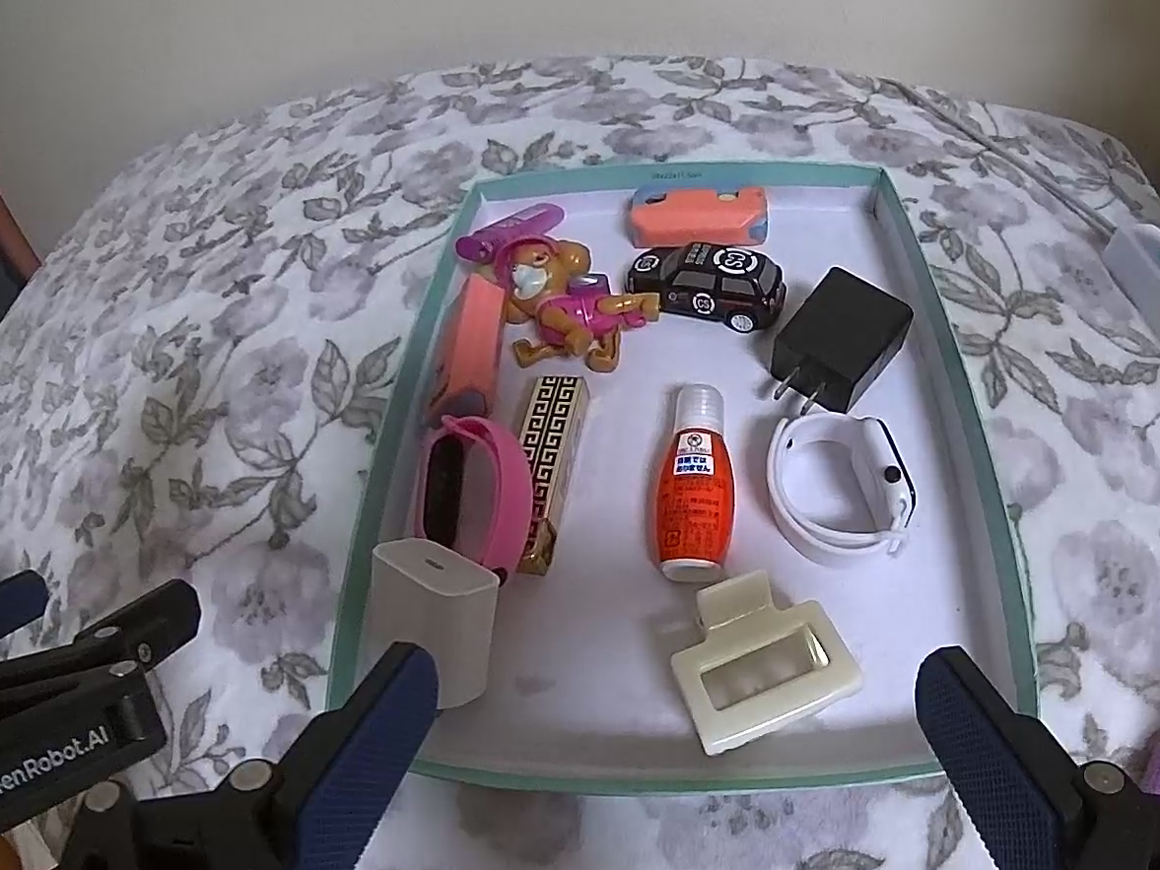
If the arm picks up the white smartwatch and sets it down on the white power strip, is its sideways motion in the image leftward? no
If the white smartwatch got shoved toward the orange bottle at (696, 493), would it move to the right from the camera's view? no
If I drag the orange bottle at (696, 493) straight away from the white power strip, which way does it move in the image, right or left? left
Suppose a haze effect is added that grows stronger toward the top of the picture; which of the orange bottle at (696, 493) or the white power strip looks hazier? the white power strip
